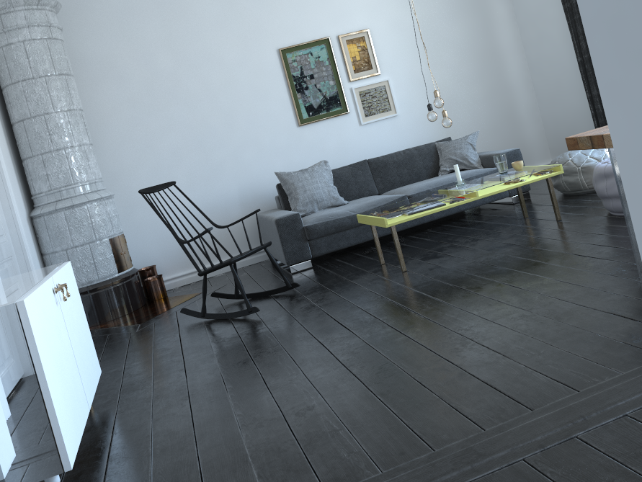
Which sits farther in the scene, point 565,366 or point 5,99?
point 5,99

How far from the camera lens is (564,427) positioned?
193cm

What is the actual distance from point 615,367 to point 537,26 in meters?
5.35

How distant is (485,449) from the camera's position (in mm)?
1927

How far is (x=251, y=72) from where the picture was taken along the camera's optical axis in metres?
6.23

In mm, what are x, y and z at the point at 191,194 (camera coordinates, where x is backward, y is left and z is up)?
(-6187, 1269, 452)

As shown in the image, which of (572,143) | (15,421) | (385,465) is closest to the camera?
(385,465)

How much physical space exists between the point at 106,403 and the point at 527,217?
132 inches

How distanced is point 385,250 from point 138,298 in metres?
2.21

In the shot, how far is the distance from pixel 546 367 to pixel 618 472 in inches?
27.8

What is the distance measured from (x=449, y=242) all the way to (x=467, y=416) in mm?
2842

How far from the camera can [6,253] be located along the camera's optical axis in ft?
15.0

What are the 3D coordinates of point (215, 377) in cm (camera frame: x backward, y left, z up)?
(-324, 53, -67)

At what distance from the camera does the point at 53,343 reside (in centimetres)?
249

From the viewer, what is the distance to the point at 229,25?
20.1ft

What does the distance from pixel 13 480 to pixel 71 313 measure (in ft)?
2.99

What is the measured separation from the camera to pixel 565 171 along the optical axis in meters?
5.37

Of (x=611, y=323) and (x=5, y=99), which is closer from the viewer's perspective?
(x=611, y=323)

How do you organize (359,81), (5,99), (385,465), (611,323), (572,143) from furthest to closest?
(359,81) > (5,99) > (572,143) > (611,323) > (385,465)

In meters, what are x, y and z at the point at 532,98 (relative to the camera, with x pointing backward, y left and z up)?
(-7.04, -2.39, 1.60)

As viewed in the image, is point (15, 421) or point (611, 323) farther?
point (611, 323)

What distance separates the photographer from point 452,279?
3.84m

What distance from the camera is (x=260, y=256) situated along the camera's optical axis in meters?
6.39
